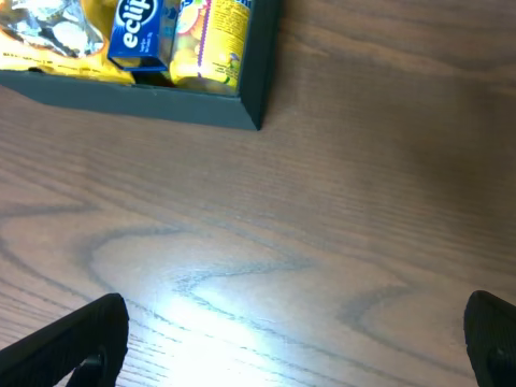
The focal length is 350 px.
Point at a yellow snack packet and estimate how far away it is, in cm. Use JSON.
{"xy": [214, 19], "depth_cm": 22.9}
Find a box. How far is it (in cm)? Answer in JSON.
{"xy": [171, 103], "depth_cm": 25.9}
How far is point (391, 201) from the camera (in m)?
0.29
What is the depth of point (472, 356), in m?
0.09
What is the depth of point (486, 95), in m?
0.29
